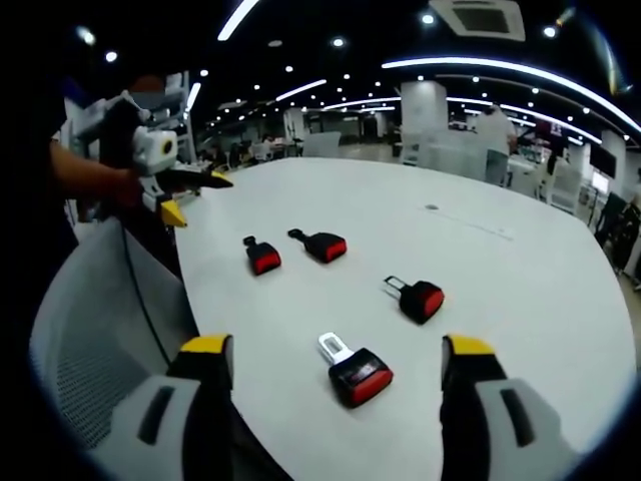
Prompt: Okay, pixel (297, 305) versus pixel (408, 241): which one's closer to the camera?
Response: pixel (297, 305)

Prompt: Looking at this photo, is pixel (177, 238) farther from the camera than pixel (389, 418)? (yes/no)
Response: yes

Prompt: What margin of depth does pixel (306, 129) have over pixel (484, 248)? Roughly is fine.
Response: 551 centimeters

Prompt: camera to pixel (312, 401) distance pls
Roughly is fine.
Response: 17 centimeters

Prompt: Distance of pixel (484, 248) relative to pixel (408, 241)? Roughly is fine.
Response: 18 centimeters

